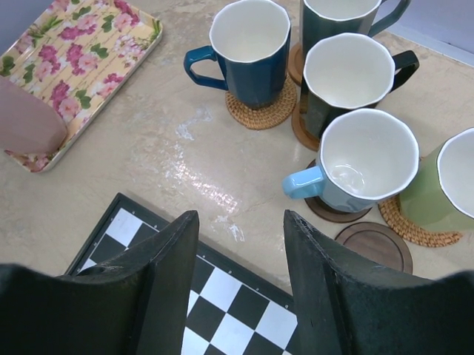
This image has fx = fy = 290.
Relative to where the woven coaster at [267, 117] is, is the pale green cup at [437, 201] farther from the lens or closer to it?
closer

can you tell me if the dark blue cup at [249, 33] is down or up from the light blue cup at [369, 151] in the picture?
up

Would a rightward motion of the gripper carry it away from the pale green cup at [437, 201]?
no

